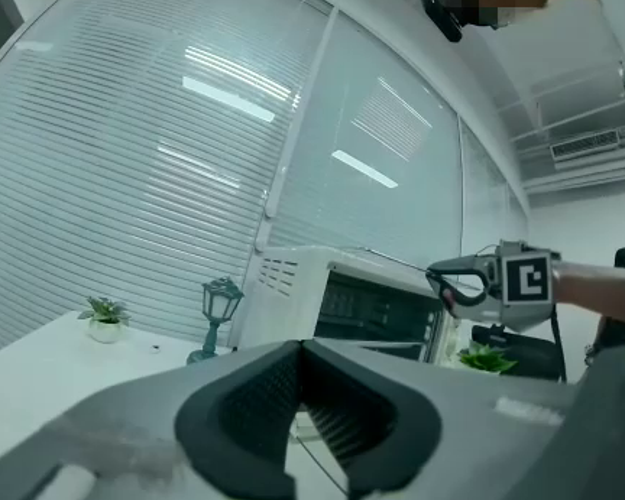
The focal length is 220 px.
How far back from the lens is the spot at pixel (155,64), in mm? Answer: Looks like 404 mm.
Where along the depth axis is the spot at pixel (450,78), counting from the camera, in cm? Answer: Maybe 123.2 cm.
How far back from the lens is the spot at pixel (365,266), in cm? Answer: It's about 31.0 cm away.
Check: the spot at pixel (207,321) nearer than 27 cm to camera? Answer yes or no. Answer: No
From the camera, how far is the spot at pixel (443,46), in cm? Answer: The depth is 126.6 cm.
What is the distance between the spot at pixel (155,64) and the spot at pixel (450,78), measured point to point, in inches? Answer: I get 74.4 in.
